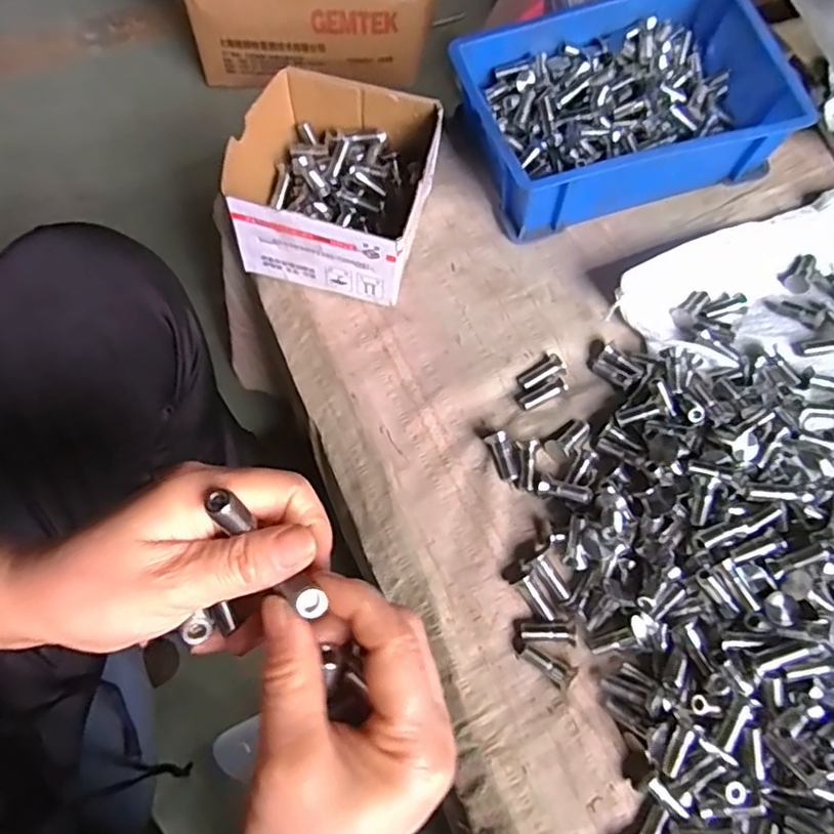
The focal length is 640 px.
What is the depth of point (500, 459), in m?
0.451
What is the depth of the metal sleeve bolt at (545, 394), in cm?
48.4
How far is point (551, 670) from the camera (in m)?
0.394
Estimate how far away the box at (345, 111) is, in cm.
51.2
